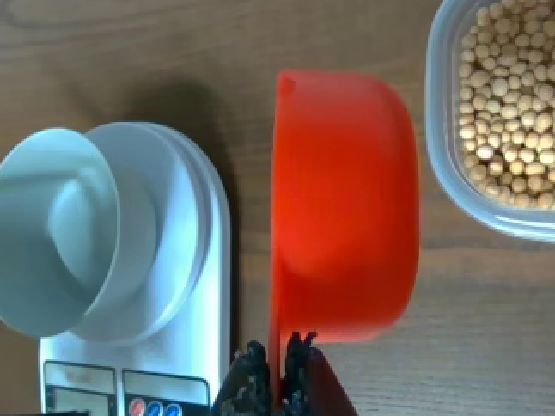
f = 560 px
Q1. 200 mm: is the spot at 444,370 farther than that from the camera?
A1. Yes.

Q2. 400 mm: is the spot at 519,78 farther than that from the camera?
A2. No.

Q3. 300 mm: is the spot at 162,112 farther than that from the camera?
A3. Yes.

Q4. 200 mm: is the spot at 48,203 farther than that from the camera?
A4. Yes.

